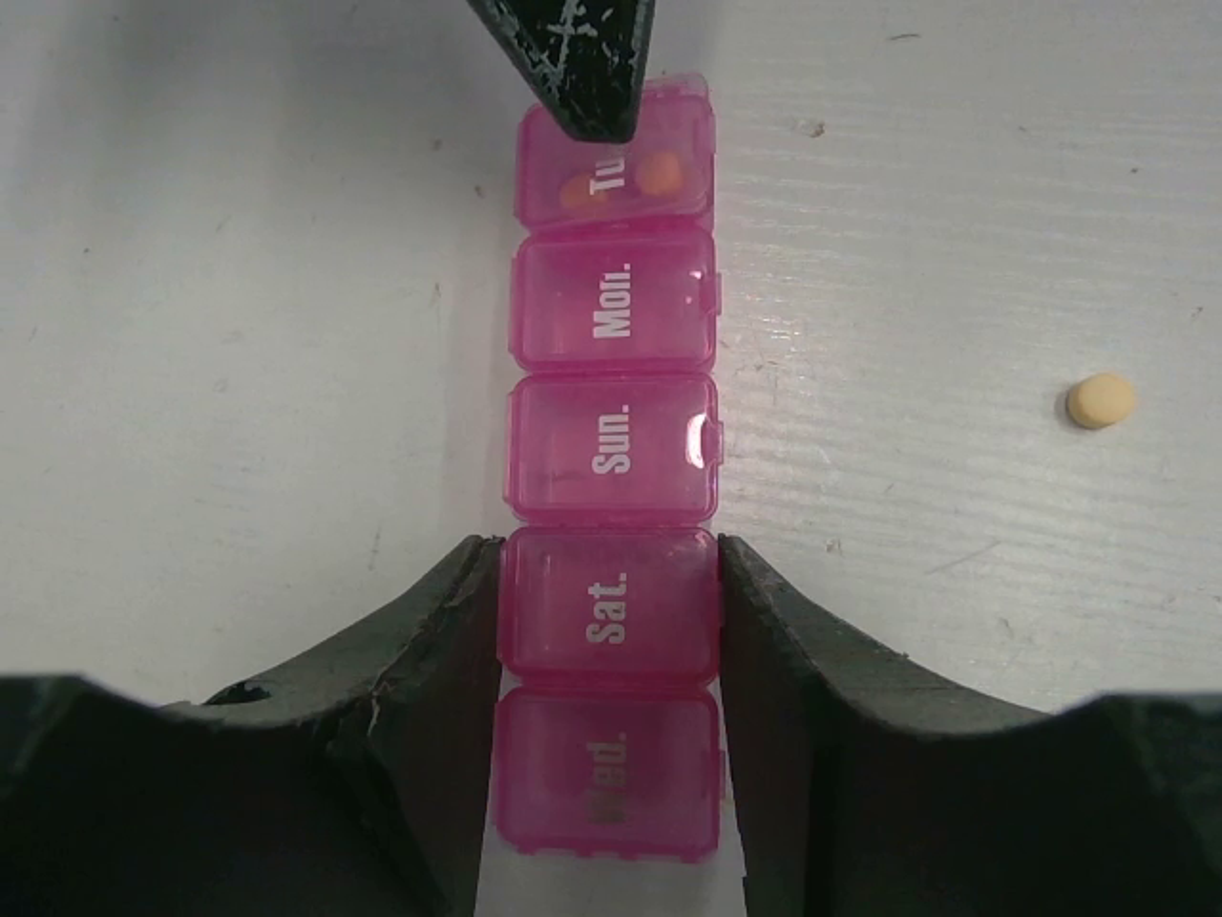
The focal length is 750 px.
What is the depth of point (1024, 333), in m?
0.15
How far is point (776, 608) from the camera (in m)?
0.10
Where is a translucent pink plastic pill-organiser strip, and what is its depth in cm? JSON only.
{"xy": [608, 740], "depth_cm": 12.9}
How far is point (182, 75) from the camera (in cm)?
19.0
